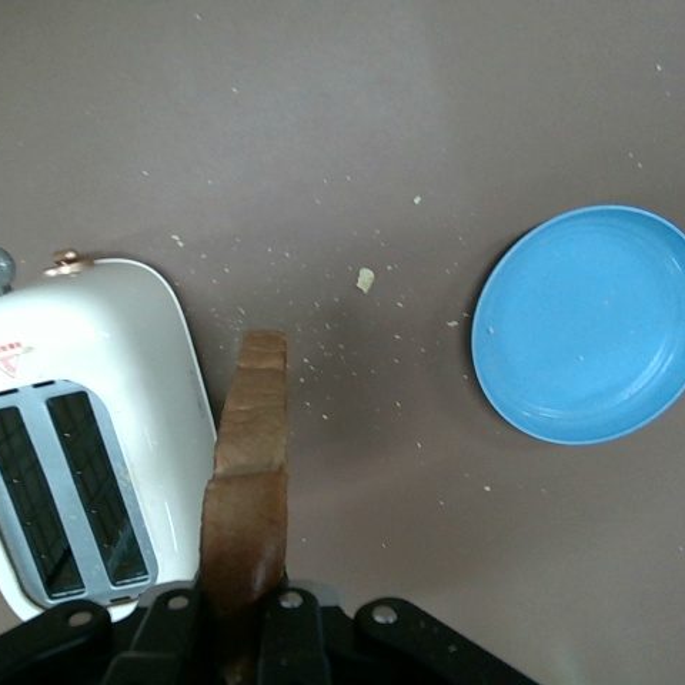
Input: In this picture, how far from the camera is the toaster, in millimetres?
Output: Estimated at 338mm.
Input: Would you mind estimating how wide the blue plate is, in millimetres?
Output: Around 198mm across.
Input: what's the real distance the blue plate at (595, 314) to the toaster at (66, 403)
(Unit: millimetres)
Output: About 420mm apart.
